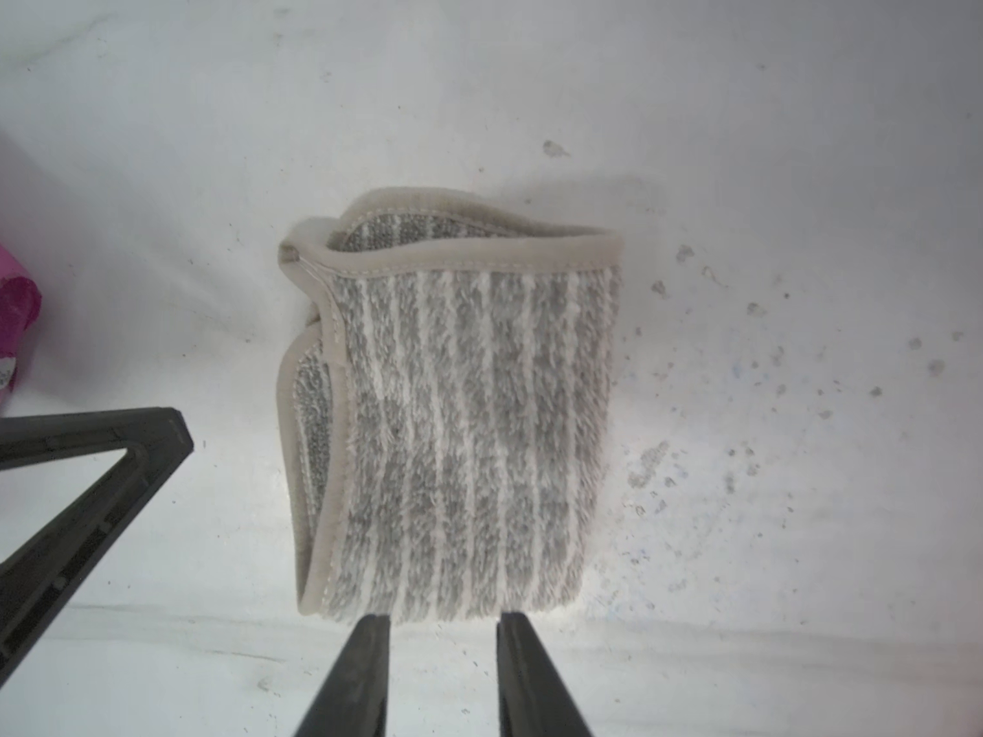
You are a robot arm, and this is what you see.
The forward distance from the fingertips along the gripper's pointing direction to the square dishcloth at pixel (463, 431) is 77 millimetres.
